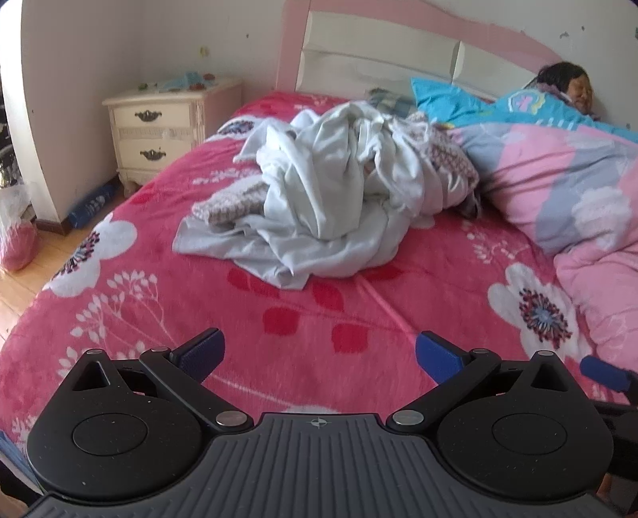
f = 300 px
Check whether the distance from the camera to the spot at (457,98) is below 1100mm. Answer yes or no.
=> yes
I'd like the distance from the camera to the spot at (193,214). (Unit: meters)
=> 0.428m
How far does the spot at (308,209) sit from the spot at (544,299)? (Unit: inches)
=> 17.8in
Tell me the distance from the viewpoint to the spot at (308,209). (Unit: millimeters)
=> 421mm
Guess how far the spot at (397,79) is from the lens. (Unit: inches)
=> 39.4in
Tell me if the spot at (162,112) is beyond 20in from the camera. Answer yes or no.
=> yes
